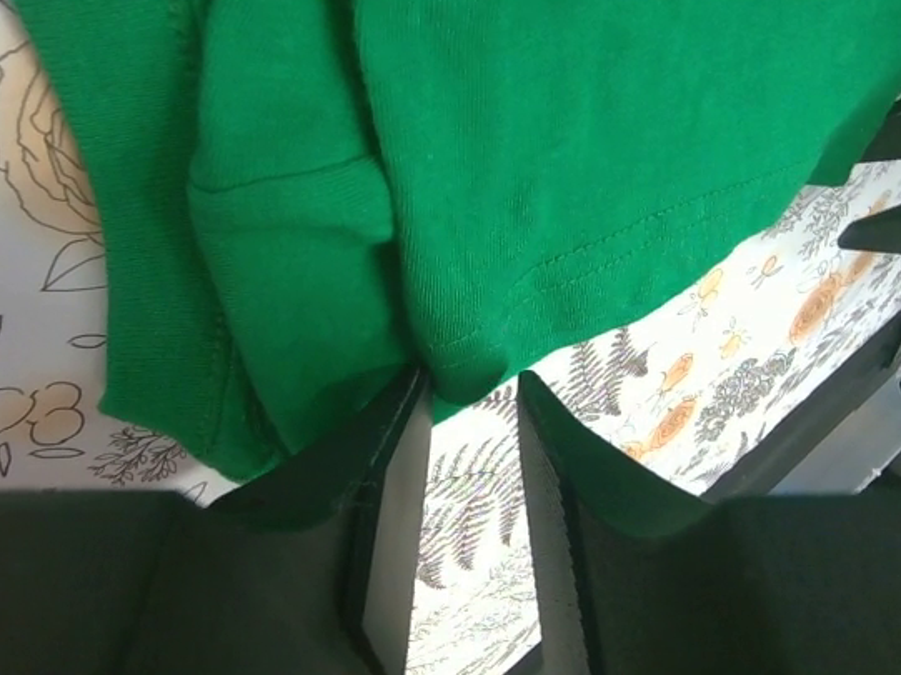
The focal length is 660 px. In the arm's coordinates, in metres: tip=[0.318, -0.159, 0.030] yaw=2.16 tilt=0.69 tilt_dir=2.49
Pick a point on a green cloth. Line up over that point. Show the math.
Green cloth: at (448, 132)
Spot straight below the gripper: (468, 380)
Error right in the image ≈ -0.004 m
Error up in the image ≈ 0.061 m
Image right, in the arm's axes = (cos(yaw), sin(yaw)) = (cos(2.16), sin(2.16)) = (-0.556, 0.831)
Image up, in the arm's axes = (-sin(yaw), cos(yaw)) = (-0.831, -0.556)
Move = error right × image right + error up × image up = -0.004 × (-0.556, 0.831) + 0.061 × (-0.831, -0.556) = (-0.048, -0.037) m
Goal = tip + move = (0.318, -0.159) + (-0.048, -0.037) = (0.270, -0.196) m
Distance to move = √((-0.048)² + (-0.037)²) = 0.061 m
Lined up before the move (within 0.02 m)? 0.061 ≥ 0.02, so no
